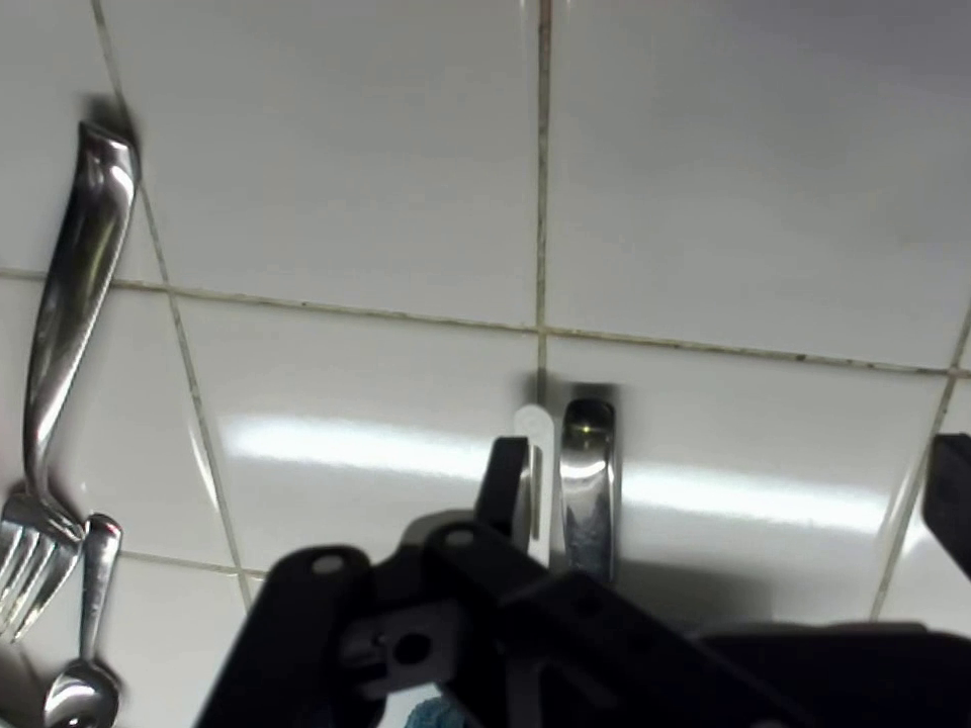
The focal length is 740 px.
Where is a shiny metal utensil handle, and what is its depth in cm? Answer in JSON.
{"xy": [103, 193], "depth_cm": 20.6}
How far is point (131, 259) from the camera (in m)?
0.217
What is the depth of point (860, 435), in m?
0.208
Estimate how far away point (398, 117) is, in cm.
18.5
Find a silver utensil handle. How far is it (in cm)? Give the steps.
Position in the image: (589, 466)
Endpoints: (560, 491), (615, 490)
Size in the image = √((615 - 560)² + (491 - 490)²) = 55 px
Actual size ≈ 1.8 cm
Depth = focal length × actual size / size in the image = 740 × 1.8 / 55 = 24.2 cm
